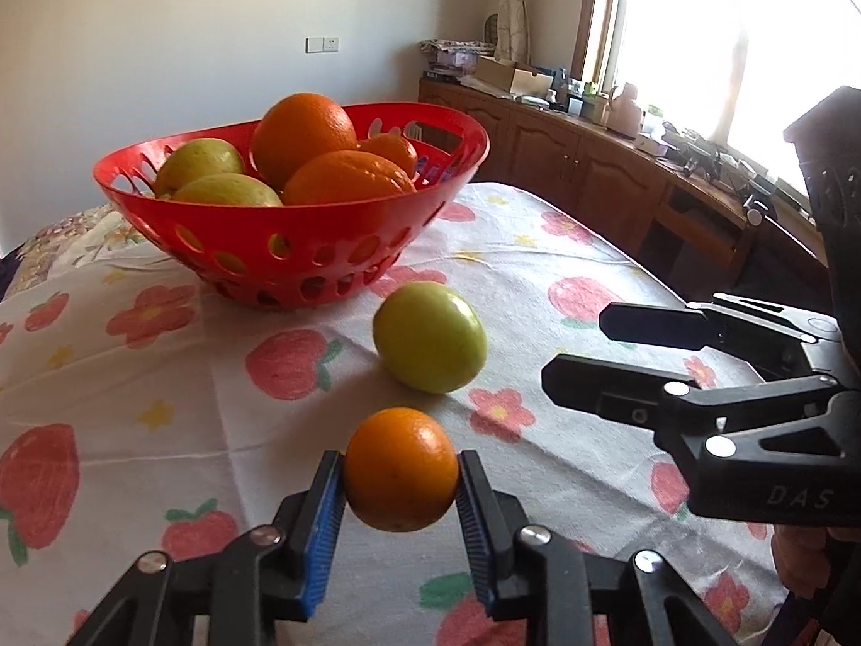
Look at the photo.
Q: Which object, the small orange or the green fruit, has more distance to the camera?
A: green fruit
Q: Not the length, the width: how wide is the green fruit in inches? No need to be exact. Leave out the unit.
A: 2
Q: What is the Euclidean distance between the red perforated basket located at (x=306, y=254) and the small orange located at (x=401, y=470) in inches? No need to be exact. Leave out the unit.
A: 4
